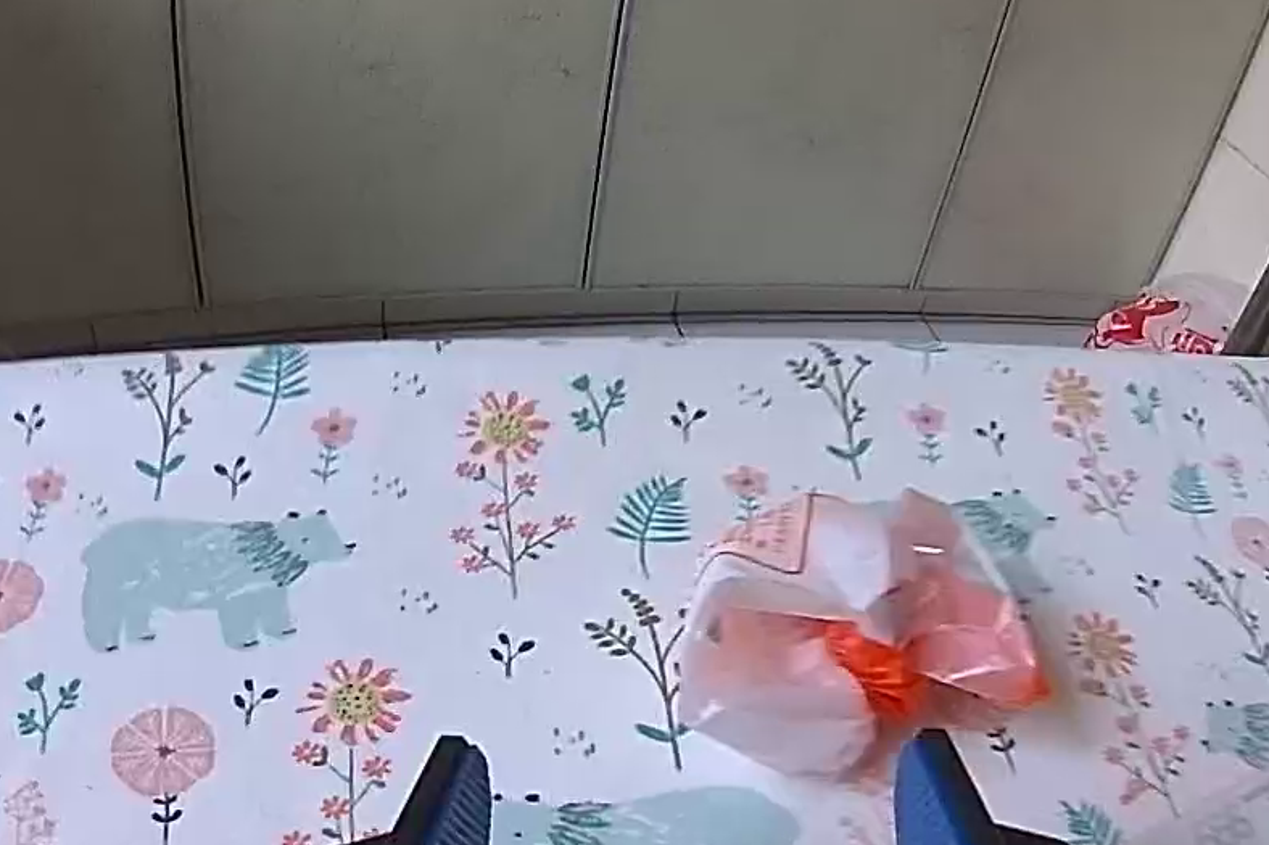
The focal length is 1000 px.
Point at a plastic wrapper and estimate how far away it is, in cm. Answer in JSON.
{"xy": [846, 631], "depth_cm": 19.2}
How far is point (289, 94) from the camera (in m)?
0.76
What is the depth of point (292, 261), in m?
0.89
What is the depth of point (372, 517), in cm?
22.2
